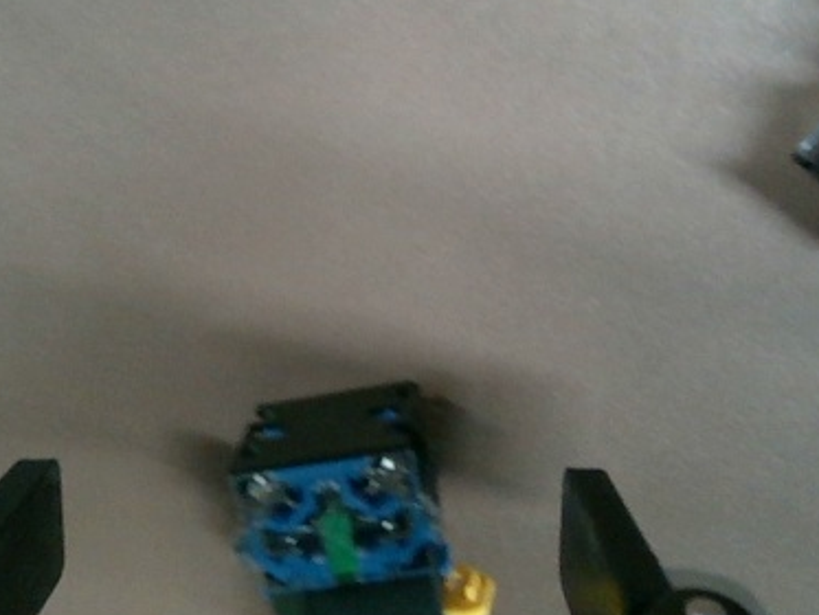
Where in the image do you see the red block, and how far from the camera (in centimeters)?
The camera can't see the red block from here.
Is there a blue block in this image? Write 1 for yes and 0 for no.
1
